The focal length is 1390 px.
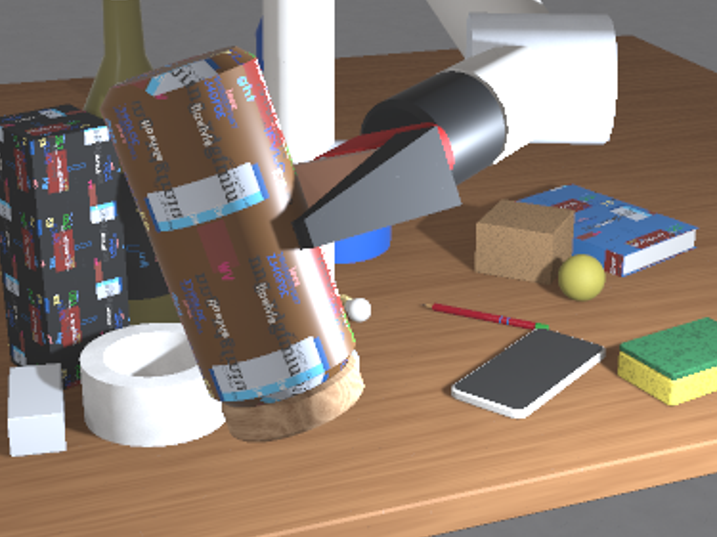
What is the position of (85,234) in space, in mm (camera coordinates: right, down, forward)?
(-206, -26, 1071)

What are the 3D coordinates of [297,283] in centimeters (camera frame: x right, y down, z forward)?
(-2.3, 0.6, 52.6)

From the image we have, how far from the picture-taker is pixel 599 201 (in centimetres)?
143.5

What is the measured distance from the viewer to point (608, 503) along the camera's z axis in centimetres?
209.6

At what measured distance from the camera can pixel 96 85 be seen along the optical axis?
111.6 centimetres

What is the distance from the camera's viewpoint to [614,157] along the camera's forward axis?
1.640 meters

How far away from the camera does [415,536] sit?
37.67 inches

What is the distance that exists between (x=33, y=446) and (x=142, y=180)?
537mm

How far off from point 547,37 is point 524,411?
43.4cm

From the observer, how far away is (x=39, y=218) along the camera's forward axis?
104.2 centimetres

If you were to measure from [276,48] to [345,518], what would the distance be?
1.075 ft

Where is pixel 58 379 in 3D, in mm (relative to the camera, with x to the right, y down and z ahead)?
(-222, 82, 1053)

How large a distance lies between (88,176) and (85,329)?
123 millimetres

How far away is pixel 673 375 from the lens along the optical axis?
3.474 ft

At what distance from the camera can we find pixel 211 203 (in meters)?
0.511

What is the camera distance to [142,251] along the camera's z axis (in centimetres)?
114.7
